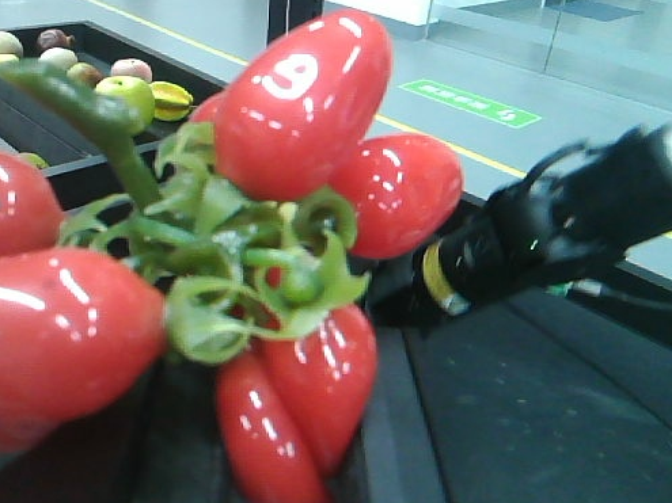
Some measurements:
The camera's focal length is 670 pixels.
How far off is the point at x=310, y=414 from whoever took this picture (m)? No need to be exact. 0.09
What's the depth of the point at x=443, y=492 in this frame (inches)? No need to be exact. 3
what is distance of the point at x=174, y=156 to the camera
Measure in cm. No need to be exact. 10
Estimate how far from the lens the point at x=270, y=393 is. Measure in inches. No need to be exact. 4
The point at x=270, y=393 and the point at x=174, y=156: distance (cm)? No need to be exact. 4
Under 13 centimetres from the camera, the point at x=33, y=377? yes
